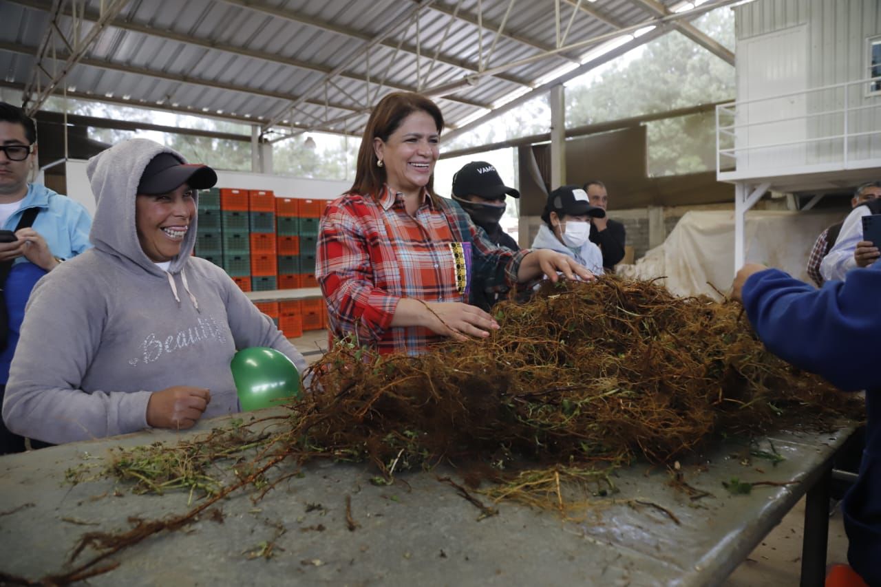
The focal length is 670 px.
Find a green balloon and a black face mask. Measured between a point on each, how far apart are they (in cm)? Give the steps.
Green balloon: pixel (263, 377), depth ≈ 178.6 cm
Black face mask: pixel (483, 212), depth ≈ 288.7 cm
Difference in the image plane ≈ 86.9 cm
Depth difference = 288.7 - 178.6 = 110.1 cm
Total distance = √(difference in the image plane² + depth difference²) = √(86.9² + 110.1²) = 140.3 cm
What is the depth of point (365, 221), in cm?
183.3
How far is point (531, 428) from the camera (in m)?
1.30
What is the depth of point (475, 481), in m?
1.23
